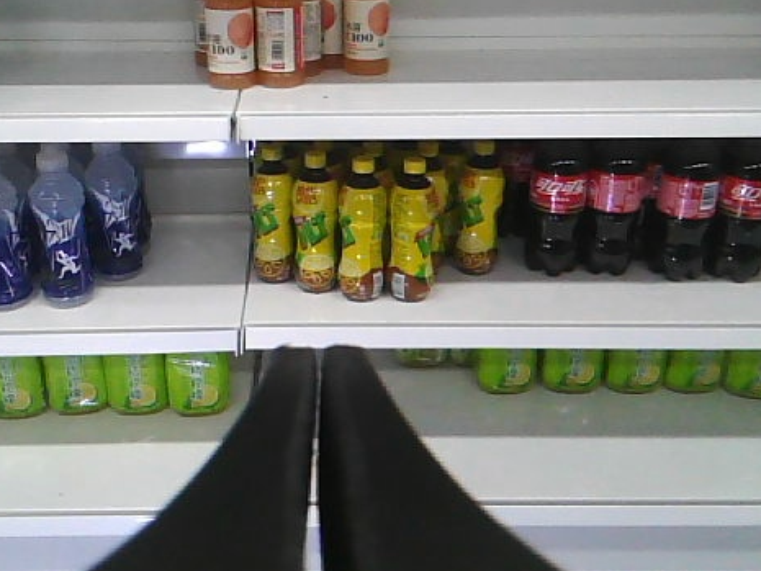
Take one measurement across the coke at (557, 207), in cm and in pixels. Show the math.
Physical span ≈ 7.1 cm
Endpoints: (531, 205), (582, 210)
Span in pixels = √((582 − 531)² + (210 − 205)²) = 51 px
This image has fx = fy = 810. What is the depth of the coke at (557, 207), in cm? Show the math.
Distance = focal length × physical span / span in pixels = 810 × 7.1 / 51 = 112.8 cm
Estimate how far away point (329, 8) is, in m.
1.130
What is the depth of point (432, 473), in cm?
8.4
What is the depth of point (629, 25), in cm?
126.0
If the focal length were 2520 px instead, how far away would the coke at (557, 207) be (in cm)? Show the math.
Distance = focal length × physical span / span in pixels = 2520 × 7.1 / 51 = 350.8 cm
